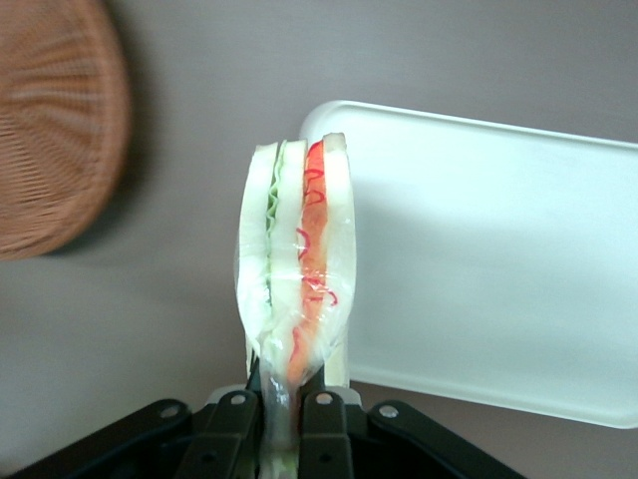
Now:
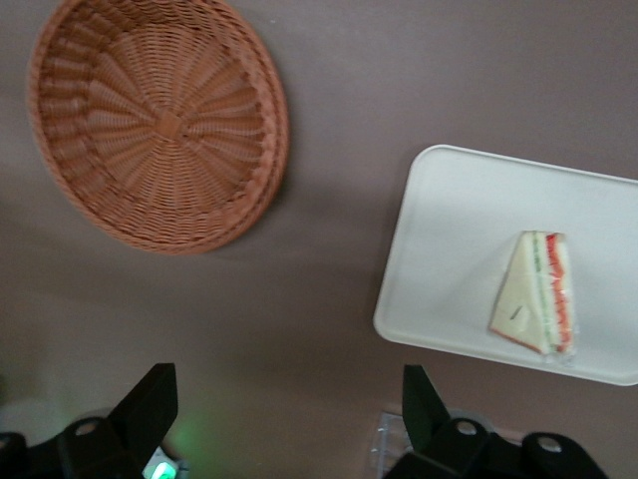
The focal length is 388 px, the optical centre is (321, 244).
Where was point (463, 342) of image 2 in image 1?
[400, 373]
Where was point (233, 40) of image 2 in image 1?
out of view
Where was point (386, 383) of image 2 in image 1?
hidden
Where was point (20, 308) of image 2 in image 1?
out of view
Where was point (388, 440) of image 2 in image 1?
out of view
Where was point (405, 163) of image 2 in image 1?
[297, 130]
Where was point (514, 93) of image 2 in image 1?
[434, 23]
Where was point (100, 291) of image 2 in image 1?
out of view
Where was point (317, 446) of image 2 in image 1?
out of view
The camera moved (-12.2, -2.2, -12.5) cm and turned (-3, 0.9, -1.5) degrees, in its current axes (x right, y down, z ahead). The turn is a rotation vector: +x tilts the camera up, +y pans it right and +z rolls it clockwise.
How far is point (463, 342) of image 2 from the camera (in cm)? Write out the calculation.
In image 1: (400, 373)
Lens distortion: small
With the camera's turn undone = (400, 373) rotated by (3, -0.9, 1.5) degrees = (389, 352)
Shift in x = 389 - 463 = -74 px
Pixels from centre = 389 - 321 = 68 px
Depth = (focal length * move right - pixels from centre * move ahead) / shift = (388 * (-12.2) - 68 * (-12.5)) / (-74) = (-4733.6 - (-850)) / (-74) = -3883.6 / (-74) = 52.5 cm
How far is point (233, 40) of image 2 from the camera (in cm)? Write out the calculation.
In image 1: out of view, so can't triangulate
Estimated depth ~ 39.6 cm
